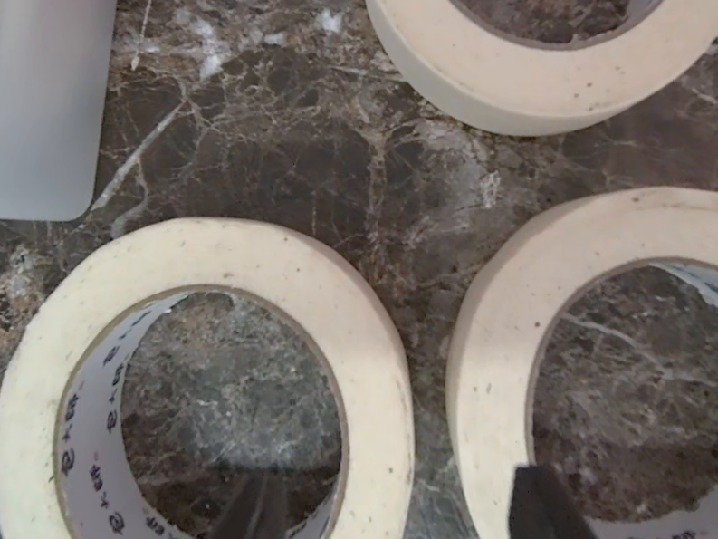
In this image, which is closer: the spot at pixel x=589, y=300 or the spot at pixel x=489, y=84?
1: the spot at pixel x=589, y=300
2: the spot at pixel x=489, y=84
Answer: 2
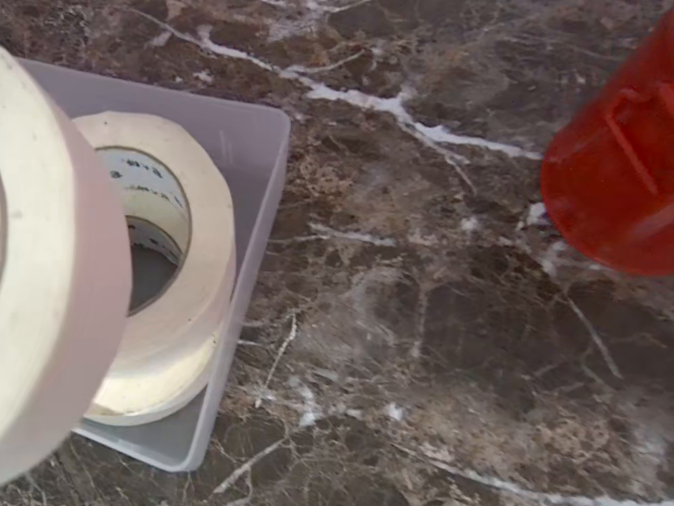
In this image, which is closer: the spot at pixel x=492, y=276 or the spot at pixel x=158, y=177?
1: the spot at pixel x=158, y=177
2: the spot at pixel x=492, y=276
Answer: 1
